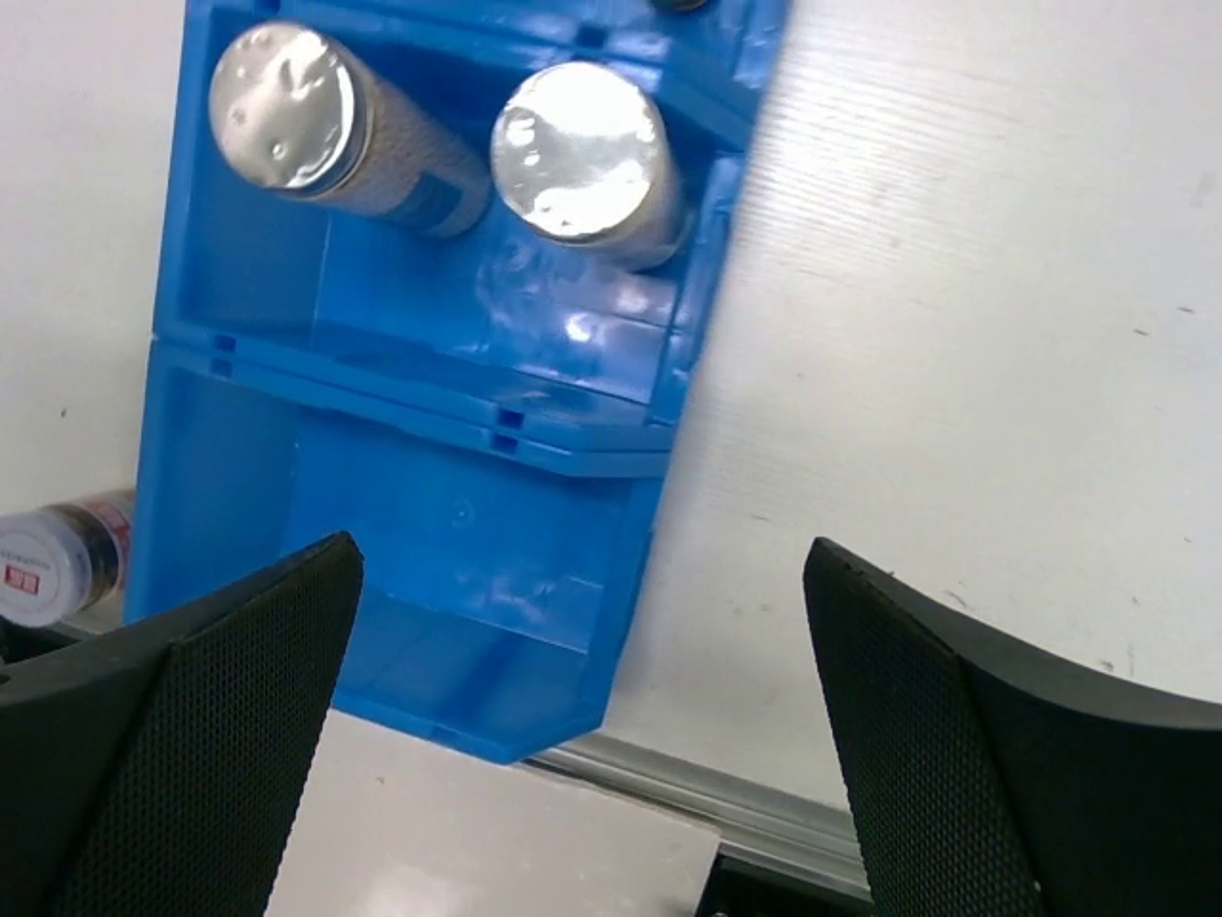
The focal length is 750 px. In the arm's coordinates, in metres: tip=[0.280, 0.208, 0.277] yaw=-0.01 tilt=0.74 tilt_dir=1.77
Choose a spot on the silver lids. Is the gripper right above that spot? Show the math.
Silver lids: at (577, 153)
Spot straight below the gripper: (692, 421)
Gap right in the picture ~ -0.028 m
Gap up in the picture ~ 0.104 m
Picture right, in the arm's axes = (cos(yaw), sin(yaw)) = (cos(-0.01), sin(-0.01)) = (1.000, -0.010)
Picture up, in the arm's axes = (-sin(yaw), cos(yaw)) = (0.010, 1.000)
Move = gap right * picture right + gap up * picture up = -0.028 * (1.000, -0.010) + 0.104 * (0.010, 1.000) = (-0.027, 0.104) m
New position = tip + move = (0.280, 0.208) + (-0.027, 0.104) = (0.253, 0.312) m
Distance to move = sqrt((-0.027)**2 + 0.104**2) = 0.107 m
Lined up (within 0.02 m)? 0.107 >= 0.02, so no
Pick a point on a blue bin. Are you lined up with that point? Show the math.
Blue bin: at (411, 554)
Spot straight below the gripper: (692, 421)
Gap right in the picture ~ -0.166 m
Gap up in the picture ~ -0.085 m
Picture right, in the arm's axes = (cos(yaw), sin(yaw)) = (cos(-0.01), sin(-0.01)) = (1.000, -0.010)
Picture up, in the arm's axes = (-sin(yaw), cos(yaw)) = (0.010, 1.000)
Move = gap right * picture right + gap up * picture up = -0.166 * (1.000, -0.010) + (-0.085) * (0.010, 1.000) = (-0.167, -0.083) m
New position = tip + move = (0.280, 0.208) + (-0.167, -0.083) = (0.113, 0.125) m
Distance to move = sqrt((-0.167)**2 + (-0.083)**2) = 0.186 m
Lined up (within 0.02 m)? 0.186 >= 0.02, so no
